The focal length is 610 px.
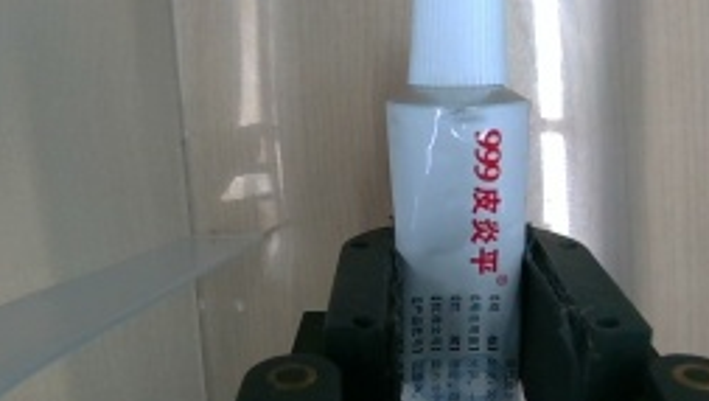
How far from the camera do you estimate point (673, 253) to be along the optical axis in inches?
4.93

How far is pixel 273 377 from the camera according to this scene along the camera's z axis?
7.1 cm

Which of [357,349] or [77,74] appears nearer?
[357,349]

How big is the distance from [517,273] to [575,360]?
1.9 centimetres

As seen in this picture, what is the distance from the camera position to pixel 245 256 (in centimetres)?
13.4

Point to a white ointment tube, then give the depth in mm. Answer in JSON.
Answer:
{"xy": [460, 228], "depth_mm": 86}

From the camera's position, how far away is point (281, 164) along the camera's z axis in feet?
0.43

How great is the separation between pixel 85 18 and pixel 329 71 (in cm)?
5.1

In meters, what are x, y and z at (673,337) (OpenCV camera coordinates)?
(0.070, 0.030, 0.127)

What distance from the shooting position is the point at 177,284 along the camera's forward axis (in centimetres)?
13.5

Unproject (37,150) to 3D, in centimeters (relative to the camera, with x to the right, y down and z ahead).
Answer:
(-6.7, -1.0, 13.5)

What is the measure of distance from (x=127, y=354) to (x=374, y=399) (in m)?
0.08

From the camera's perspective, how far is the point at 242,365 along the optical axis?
0.447 ft

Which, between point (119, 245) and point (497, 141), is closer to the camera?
point (497, 141)

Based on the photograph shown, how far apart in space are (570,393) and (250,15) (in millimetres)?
96

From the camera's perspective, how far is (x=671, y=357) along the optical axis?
0.07 meters

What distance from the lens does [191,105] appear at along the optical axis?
0.13 metres
